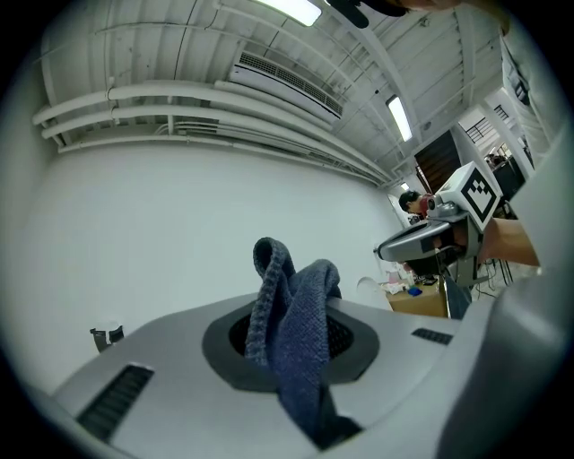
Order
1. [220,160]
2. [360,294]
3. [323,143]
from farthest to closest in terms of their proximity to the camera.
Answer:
1. [323,143]
2. [220,160]
3. [360,294]

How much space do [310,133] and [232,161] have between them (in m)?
0.922

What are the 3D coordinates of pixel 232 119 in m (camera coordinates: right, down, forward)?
(-0.454, -0.901, 0.920)

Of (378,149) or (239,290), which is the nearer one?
(239,290)

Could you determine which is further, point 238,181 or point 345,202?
point 345,202

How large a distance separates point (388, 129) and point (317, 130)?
153.6 centimetres

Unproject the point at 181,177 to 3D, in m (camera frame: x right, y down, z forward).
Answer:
(-0.797, -0.375, 0.841)

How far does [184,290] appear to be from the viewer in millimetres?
603

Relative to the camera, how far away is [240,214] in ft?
3.234

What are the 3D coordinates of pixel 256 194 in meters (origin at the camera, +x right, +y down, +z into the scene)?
(-0.259, -0.282, 1.147)

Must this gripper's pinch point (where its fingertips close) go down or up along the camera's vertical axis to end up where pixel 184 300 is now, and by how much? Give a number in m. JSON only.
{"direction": "down", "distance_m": 0.357}

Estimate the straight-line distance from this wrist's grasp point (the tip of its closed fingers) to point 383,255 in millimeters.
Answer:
153

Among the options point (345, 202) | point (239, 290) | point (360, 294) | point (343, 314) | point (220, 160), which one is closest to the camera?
point (343, 314)

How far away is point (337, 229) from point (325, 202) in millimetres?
385

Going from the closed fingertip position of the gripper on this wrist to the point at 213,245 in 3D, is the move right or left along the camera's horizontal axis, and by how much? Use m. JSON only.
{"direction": "left", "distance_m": 0.477}

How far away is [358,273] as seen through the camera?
4.664ft

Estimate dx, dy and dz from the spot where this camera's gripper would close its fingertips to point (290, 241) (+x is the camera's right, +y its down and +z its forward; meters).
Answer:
(0.021, 0.075, 1.012)

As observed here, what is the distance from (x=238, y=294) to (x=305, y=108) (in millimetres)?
1769

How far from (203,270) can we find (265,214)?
62.7cm

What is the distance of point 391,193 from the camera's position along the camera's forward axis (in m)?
4.311

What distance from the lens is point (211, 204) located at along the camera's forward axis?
89.3cm

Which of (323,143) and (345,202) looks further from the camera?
(345,202)

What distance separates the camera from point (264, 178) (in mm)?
1276

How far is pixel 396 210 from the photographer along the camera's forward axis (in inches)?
152.89

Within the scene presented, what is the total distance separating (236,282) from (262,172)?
40.93 inches

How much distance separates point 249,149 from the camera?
1.240 m

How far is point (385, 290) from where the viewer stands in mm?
1163
